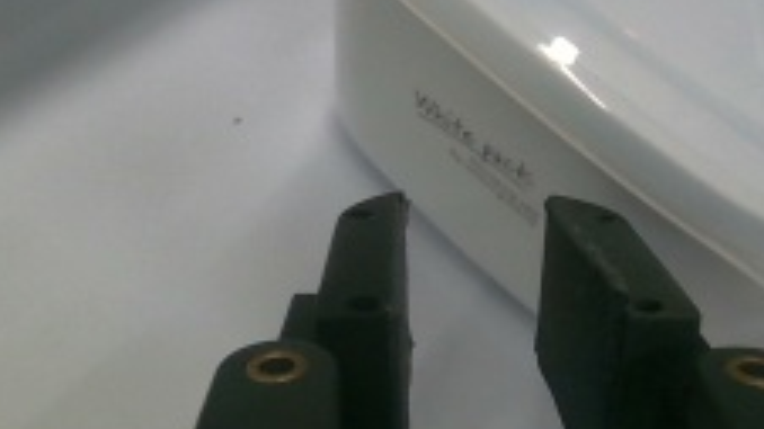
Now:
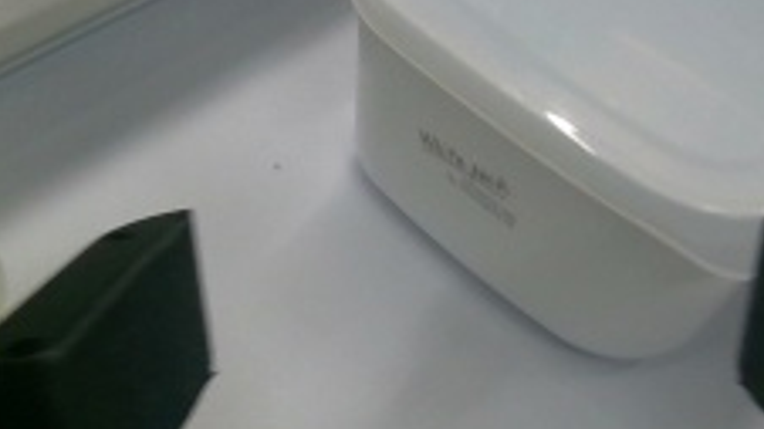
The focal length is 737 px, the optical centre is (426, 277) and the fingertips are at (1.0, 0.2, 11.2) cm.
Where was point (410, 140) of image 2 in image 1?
[403, 100]
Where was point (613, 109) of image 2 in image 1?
[674, 73]
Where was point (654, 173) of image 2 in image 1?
[728, 174]
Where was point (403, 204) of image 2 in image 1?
[394, 175]
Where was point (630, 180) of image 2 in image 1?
[695, 182]
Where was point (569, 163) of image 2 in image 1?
[610, 151]
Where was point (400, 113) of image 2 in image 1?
[389, 63]
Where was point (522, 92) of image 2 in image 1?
[550, 47]
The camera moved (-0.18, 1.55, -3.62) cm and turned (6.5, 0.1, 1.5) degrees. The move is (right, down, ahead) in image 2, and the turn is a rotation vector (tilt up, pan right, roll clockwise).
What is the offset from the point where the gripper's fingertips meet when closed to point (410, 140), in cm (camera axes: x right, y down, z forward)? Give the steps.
In image 1: (403, 100)
Lens distortion: small
Corrected for the turn = (403, 100) rotated by (-6.5, -0.1, -1.5) degrees = (399, 187)
Disparity in y = 187 - 140 = 47 px
Pixels from centre = 187 - 277 = -90 px
Depth = (focal length · move down - pixels from centre · move ahead) / disparity = (737 · 1.55 - (-90) · (-3.62)) / 47 = (1142.35 - 325.8) / 47 = 816.55 / 47 = 17.4 cm
Right of the camera = (x - centre x) · depth / focal length = (410 - 426) · 17.4 / 737 = -0.4 cm
Down from the camera = (y - centre y) · depth / focal length = (140 - 277) · 17.4 / 737 = -3.2 cm
From the fingertips = (right, down, depth) - fingertips = (-0.4, -3.2, 17.4) - (1.0, 0.2, 11.2) = (-1.4, -3.4, 6.2) cm
Between the fingers? no
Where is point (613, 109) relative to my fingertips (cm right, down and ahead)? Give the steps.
In image 1: (674, 73)
Lens distortion: small
Corrected for the turn = (674, 73) rotated by (-6.5, -0.1, -1.5) degrees = (662, 155)
Disparity in x = 662 - 613 = 49 px
Pixels from centre = 662 - 426 = 236 px
Depth = (focal length · move right - pixels from centre · move ahead) / disparity = (737 · (-0.18) - 236 · (-3.62)) / 49 = (-132.66 - (-854.32)) / 49 = 721.66 / 49 = 14.7 cm
Right of the camera = (x - centre x) · depth / focal length = (613 - 426) · 14.7 / 737 = 3.7 cm
Down from the camera = (y - centre y) · depth / focal length = (109 - 277) · 14.7 / 737 = -3.4 cm
From the fingertips = (right, down, depth) - fingertips = (3.7, -3.4, 14.7) - (1.0, 0.2, 11.2) = (2.7, -3.6, 3.5) cm
Between the fingers? no
